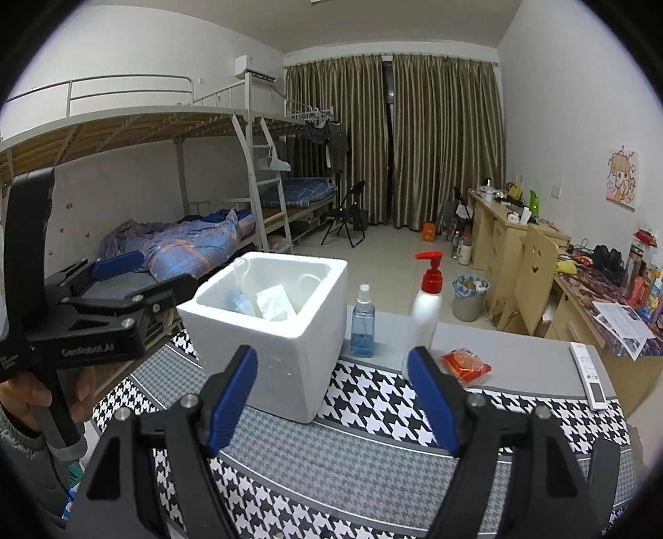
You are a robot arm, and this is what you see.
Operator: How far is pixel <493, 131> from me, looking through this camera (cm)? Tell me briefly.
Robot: Somewhere near 251 centimetres.
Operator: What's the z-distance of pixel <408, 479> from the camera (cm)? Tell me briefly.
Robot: 22 centimetres.
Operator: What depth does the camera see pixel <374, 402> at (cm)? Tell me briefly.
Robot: Somewhere near 33 centimetres.
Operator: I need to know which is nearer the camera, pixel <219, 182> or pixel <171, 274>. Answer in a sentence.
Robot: Pixel <171, 274> is closer to the camera.
